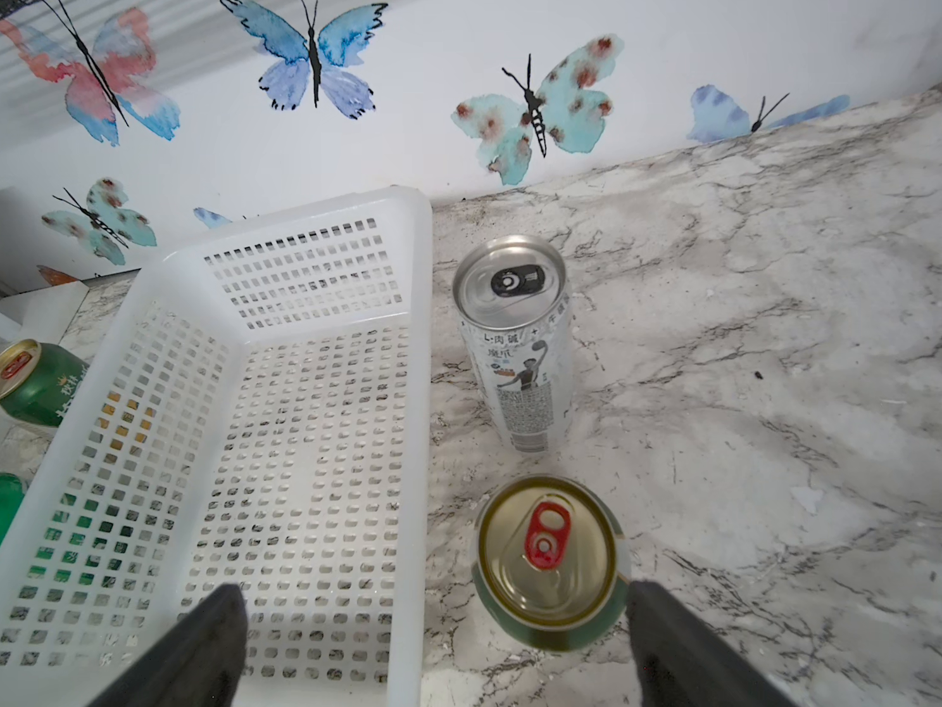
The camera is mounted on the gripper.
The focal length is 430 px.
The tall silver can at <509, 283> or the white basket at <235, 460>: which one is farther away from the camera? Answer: The white basket.
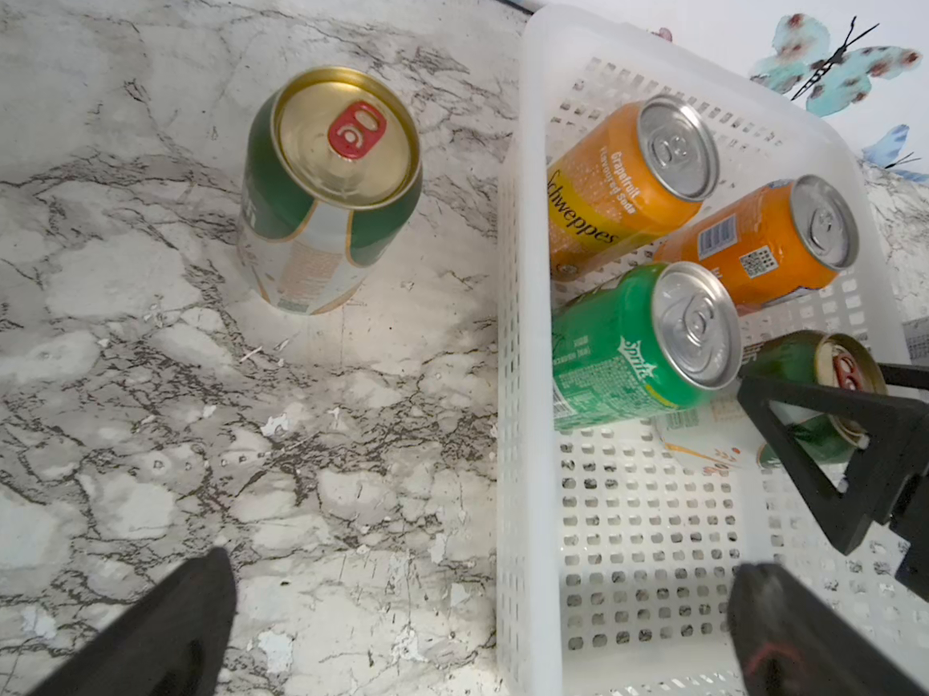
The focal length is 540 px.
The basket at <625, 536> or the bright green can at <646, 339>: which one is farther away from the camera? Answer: The basket.
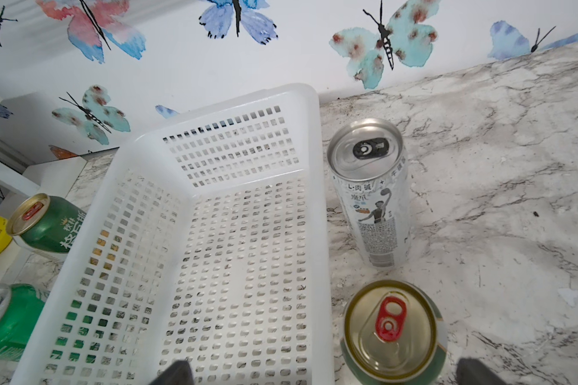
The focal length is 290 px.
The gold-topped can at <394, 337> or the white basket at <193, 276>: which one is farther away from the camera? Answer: The white basket.
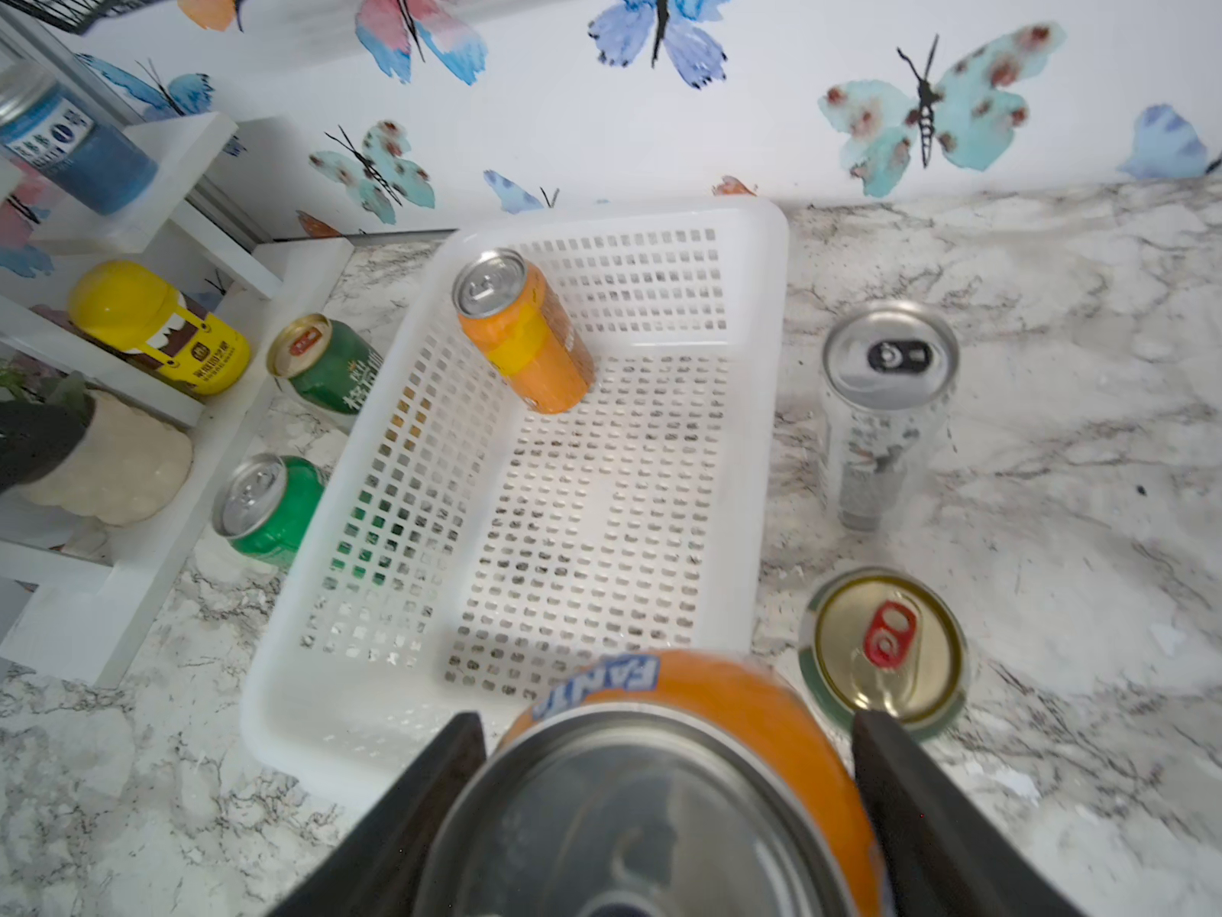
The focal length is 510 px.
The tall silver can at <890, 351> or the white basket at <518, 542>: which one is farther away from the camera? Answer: The white basket.
